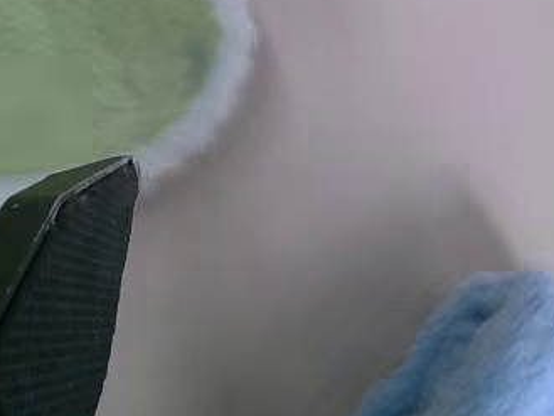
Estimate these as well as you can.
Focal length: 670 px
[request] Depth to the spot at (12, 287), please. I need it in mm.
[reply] Approx. 66 mm
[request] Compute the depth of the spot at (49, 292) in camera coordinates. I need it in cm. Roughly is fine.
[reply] Approx. 7 cm
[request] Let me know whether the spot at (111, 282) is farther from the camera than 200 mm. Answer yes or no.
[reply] No
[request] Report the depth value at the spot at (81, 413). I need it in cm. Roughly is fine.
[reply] Approx. 8 cm
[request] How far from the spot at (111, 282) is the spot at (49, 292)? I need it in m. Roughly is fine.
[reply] Approx. 0.02 m
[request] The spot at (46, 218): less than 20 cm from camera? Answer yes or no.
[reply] Yes
